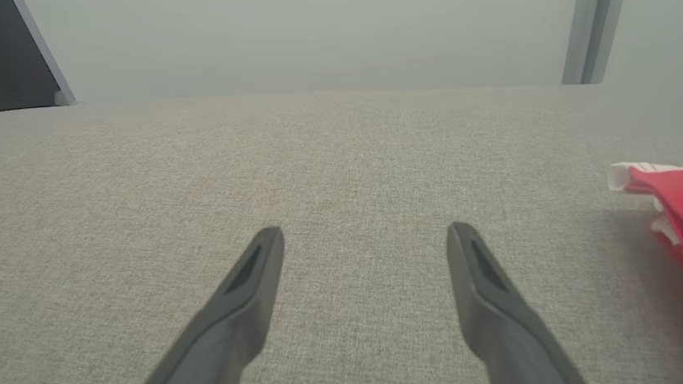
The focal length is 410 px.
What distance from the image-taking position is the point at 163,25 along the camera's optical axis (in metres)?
0.747

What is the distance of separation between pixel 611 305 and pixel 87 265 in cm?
26.6

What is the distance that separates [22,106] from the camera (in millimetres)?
1516

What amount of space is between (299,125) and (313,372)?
0.225 meters

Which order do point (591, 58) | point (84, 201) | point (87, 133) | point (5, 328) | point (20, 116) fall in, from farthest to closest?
point (591, 58) > point (20, 116) > point (87, 133) > point (84, 201) > point (5, 328)

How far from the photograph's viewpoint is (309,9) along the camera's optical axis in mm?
672

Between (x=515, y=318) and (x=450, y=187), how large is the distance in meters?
0.176

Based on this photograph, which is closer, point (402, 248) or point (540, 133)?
point (402, 248)

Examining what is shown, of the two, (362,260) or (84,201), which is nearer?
(362,260)

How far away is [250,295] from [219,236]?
16.0 cm

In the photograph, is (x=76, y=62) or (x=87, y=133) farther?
(x=76, y=62)

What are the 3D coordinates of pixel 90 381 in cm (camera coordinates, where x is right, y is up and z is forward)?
(-10.8, -8.1, 17.4)

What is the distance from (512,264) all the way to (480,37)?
0.546 meters

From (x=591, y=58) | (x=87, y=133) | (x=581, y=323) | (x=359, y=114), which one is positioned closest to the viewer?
(x=581, y=323)

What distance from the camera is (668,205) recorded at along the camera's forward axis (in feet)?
0.481

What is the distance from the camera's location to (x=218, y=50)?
751mm

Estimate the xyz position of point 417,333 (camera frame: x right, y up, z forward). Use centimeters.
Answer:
(3.2, -6.0, 16.8)

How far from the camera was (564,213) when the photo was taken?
0.707ft

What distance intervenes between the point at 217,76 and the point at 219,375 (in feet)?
2.584

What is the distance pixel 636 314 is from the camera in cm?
16.3

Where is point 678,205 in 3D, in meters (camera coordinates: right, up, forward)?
(0.126, -0.005, 0.144)

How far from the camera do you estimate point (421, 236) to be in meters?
0.212

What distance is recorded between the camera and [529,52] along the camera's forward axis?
63.6 centimetres
